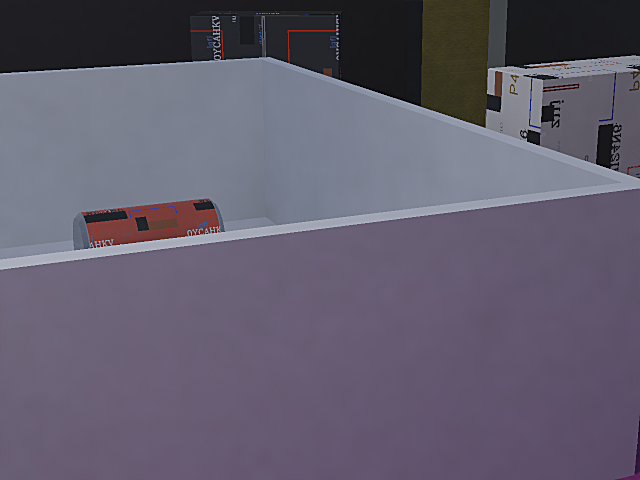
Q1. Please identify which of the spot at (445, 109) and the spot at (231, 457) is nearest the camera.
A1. spot at (231, 457)

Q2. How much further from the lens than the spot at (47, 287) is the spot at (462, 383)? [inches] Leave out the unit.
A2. 3.8

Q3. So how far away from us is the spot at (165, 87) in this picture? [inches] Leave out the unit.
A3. 40.2

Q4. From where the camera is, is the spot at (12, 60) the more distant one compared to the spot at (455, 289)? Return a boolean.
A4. true

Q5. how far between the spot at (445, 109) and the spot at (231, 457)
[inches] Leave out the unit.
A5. 170.7

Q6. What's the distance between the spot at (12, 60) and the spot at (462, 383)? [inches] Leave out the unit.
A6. 41.8

